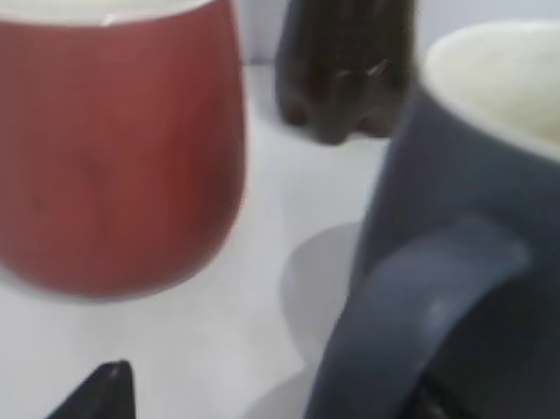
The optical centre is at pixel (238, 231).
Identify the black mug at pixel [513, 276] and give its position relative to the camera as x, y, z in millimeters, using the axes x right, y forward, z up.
(44, 106, -7)

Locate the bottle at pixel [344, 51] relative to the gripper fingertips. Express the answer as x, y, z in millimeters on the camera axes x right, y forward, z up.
(40, 146, 103)

